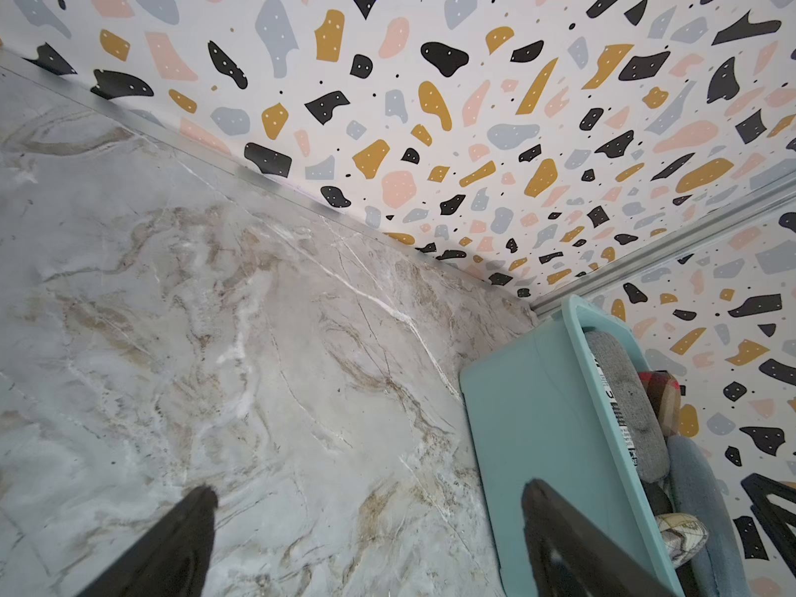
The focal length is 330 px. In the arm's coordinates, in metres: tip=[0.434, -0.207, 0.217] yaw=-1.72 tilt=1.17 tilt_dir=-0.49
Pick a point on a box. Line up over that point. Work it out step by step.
Box: pixel (530, 412)
Going straight down, the gripper lands at: (188, 527)
Error right in the image: about 0.301 m
Error up in the image: about 0.104 m
Image right, in the arm's axes = (cos(yaw), sin(yaw)) = (cos(-1.72), sin(-1.72)) = (-0.149, -0.989)
Image up, in the arm's axes = (-sin(yaw), cos(yaw)) = (0.989, -0.149)
Move = error right * image right + error up * image up = 0.301 * (-0.149, -0.989) + 0.104 * (0.989, -0.149) = (0.058, -0.313) m
Goal = tip + move = (0.434, -0.207) + (0.058, -0.313) = (0.492, -0.520) m
Length of the move = sqrt(0.058^2 + (-0.313)^2) = 0.318 m
Already lined up (within 0.02 m)? 0.318 >= 0.02, so no
